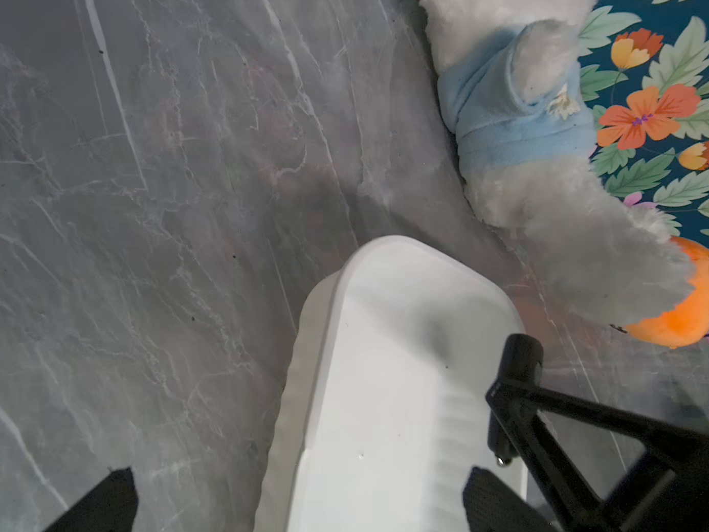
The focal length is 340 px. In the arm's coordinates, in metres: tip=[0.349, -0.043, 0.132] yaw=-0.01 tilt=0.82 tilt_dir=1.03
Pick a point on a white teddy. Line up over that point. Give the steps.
White teddy: at (604, 255)
Going straight down, the gripper lands at: (209, 427)
Error right in the image ≈ 0.225 m
Error up in the image ≈ 0.097 m
Image right, in the arm's axes = (cos(yaw), sin(yaw)) = (cos(-0.01), sin(-0.01)) = (1.000, -0.010)
Image up, in the arm's axes = (-sin(yaw), cos(yaw)) = (0.010, 1.000)
Move = error right × image right + error up × image up = 0.225 × (1.000, -0.010) + 0.097 × (0.010, 1.000) = (0.226, 0.095) m
Goal = tip + move = (0.349, -0.043) + (0.226, 0.095) = (0.575, 0.052) m
Length of the move = √(0.226² + 0.095²) = 0.245 m
Lined up to begin with (within 0.02 m)? 0.245 ≥ 0.02, so no
